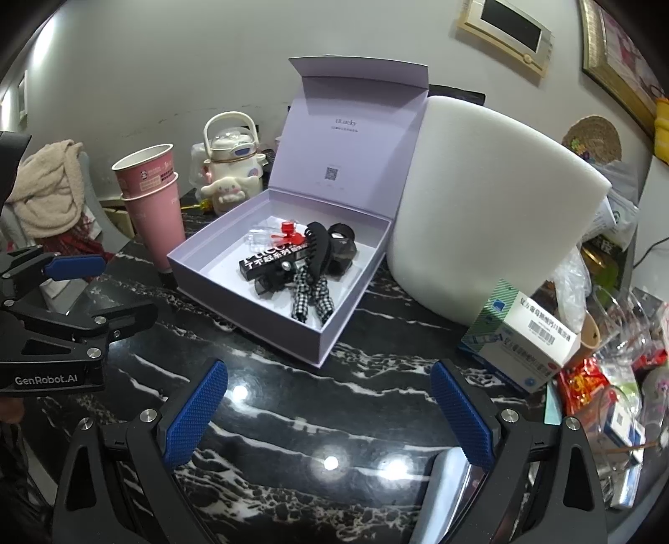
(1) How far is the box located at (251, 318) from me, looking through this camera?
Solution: 25.6cm
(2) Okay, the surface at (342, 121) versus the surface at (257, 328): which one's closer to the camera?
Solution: The surface at (257, 328)
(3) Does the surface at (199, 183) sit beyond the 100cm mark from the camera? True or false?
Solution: False
